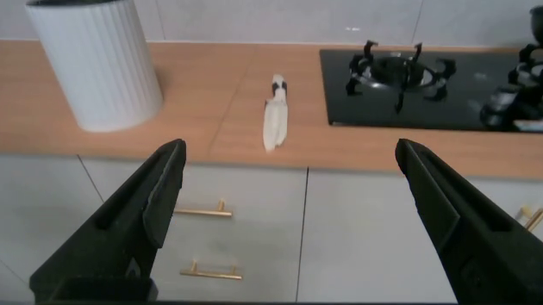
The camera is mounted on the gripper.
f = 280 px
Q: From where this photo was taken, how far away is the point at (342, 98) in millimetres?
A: Depth: 574 mm.
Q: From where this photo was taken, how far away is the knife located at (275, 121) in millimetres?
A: Depth: 485 mm.
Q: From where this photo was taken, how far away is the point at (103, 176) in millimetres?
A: Depth: 496 mm.
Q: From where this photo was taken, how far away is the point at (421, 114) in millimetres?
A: Depth: 521 mm.
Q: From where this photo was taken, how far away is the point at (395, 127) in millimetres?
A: Depth: 488 mm.
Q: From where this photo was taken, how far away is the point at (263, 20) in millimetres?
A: Depth: 880 mm.
